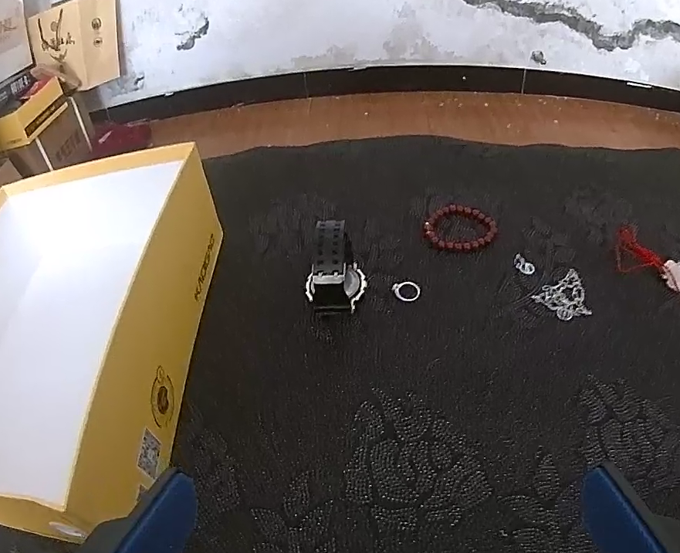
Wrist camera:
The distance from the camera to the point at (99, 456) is eight inches.
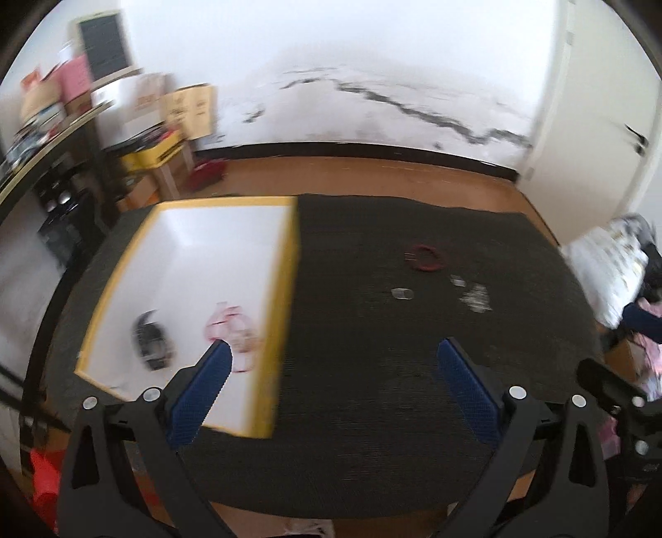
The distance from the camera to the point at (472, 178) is sixty inches.
